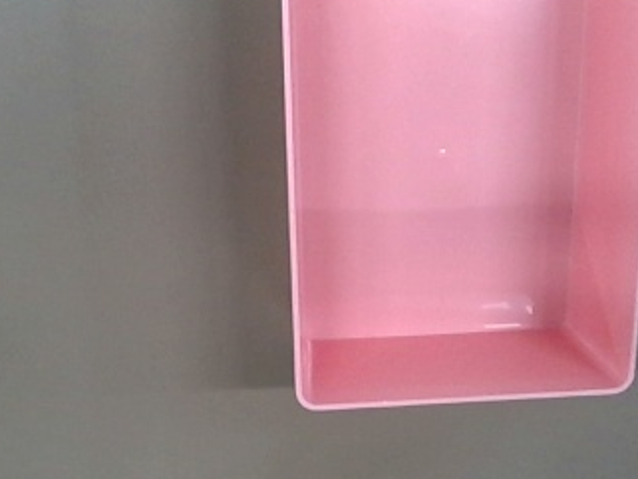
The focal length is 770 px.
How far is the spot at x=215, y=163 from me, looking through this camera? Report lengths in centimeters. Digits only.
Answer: 59.0
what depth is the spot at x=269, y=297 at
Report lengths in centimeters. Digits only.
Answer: 62.1
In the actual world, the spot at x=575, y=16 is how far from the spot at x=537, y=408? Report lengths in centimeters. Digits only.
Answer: 32.5
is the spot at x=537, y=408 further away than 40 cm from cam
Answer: Yep
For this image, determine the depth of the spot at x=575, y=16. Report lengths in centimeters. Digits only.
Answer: 58.1
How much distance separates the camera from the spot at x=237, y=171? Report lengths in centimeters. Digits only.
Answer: 59.2
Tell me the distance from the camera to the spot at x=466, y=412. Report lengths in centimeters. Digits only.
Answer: 66.4
